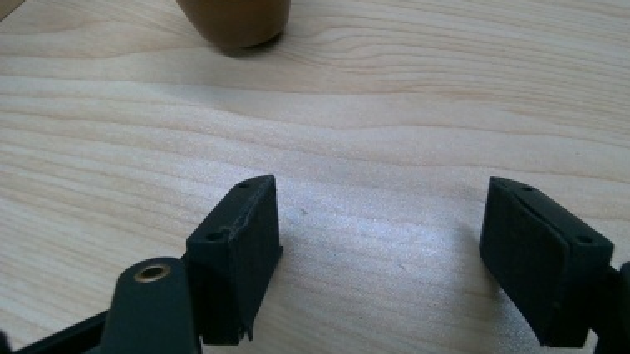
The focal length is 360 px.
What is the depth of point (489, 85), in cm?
13.9
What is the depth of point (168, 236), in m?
0.107
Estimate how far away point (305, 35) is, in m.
0.151
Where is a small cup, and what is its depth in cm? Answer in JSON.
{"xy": [238, 20], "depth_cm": 12.5}
